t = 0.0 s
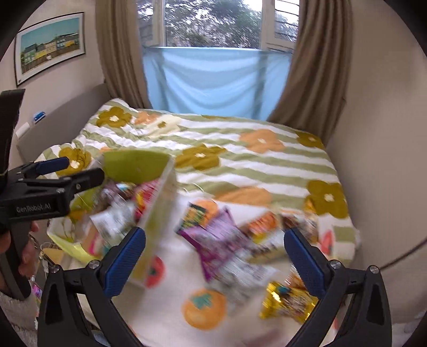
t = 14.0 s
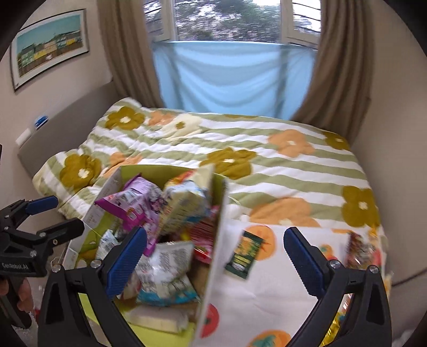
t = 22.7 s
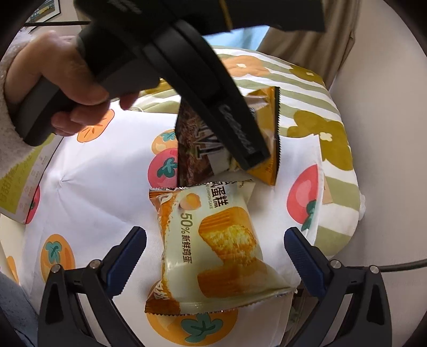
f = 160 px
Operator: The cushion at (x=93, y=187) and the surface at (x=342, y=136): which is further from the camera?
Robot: The surface at (x=342, y=136).
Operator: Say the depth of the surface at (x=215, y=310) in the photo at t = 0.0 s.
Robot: 25 cm.
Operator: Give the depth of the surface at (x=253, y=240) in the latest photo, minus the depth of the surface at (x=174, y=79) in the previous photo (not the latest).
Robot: -112 cm.
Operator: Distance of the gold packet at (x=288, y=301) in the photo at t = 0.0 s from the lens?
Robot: 23 cm.
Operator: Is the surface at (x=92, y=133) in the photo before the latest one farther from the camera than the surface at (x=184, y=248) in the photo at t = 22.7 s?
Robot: Yes.
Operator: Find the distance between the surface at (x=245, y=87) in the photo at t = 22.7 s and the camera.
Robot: 56 cm.
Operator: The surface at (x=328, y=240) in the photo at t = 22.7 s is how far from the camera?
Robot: 32 cm.
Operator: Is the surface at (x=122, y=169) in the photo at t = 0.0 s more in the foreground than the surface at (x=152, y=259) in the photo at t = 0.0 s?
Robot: No.
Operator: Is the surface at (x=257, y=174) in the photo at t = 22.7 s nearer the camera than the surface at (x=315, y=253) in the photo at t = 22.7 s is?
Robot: No.
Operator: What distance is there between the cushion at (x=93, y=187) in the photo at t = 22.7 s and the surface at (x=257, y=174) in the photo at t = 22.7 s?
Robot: 20 cm.
